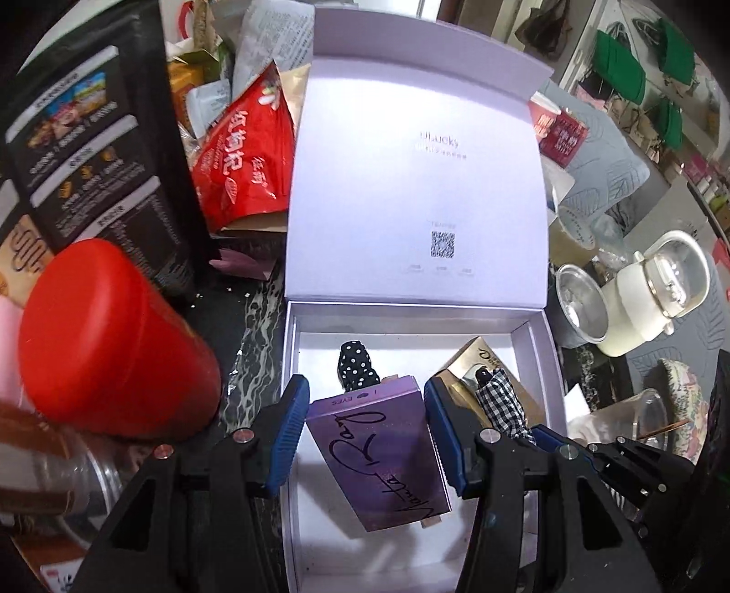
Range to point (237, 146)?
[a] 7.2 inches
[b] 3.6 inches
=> [a]
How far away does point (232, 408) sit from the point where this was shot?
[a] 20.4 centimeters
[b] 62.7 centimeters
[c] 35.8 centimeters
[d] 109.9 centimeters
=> [a]
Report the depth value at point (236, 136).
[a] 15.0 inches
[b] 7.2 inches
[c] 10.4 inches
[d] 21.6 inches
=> [b]
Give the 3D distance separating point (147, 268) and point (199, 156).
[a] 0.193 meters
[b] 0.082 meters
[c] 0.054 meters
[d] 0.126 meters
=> [d]
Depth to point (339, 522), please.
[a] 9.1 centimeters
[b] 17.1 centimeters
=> [b]
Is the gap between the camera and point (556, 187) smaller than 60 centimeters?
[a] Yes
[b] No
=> [a]
